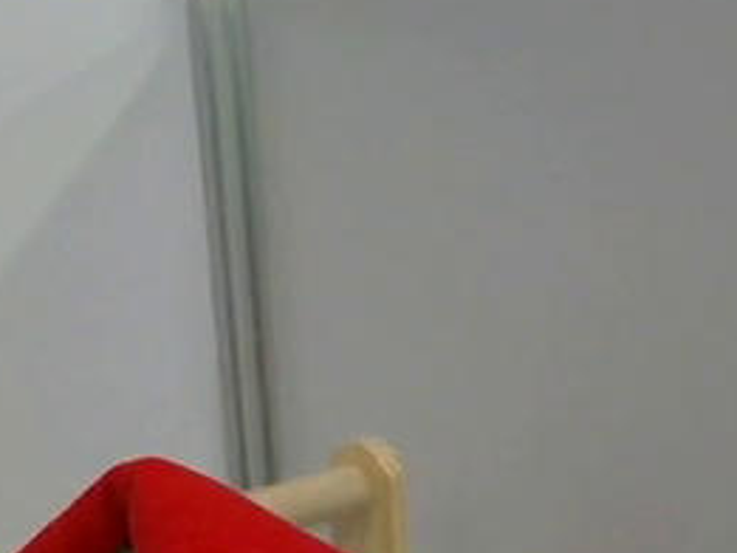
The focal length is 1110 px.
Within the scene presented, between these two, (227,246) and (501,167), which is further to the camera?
(227,246)

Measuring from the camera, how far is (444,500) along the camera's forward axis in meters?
0.770

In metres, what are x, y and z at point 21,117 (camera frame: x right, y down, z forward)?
(-0.238, -0.110, 0.750)

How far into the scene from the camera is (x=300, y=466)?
85.7 centimetres

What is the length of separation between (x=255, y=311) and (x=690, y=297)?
1.131 feet

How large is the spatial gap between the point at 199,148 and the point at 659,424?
407 mm

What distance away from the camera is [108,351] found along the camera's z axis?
0.786 metres

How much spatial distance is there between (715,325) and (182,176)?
15.98 inches

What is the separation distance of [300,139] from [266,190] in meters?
0.050

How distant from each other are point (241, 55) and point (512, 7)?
23.8cm

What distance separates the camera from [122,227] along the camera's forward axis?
0.809 metres

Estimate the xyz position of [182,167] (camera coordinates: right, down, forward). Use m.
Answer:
(-0.145, -0.084, 0.859)

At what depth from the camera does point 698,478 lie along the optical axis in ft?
2.159

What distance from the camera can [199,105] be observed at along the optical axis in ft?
2.877

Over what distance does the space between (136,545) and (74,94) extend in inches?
28.17

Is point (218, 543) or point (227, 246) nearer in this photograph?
point (218, 543)

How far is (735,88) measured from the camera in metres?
0.648

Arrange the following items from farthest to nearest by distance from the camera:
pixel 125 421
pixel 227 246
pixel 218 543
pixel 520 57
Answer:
pixel 227 246
pixel 125 421
pixel 520 57
pixel 218 543

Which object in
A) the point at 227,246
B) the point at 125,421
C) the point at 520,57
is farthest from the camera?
the point at 227,246

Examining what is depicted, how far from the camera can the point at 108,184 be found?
0.801 meters

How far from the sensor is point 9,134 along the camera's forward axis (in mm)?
742

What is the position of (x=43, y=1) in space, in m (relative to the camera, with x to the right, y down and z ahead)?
(-0.227, -0.192, 0.774)
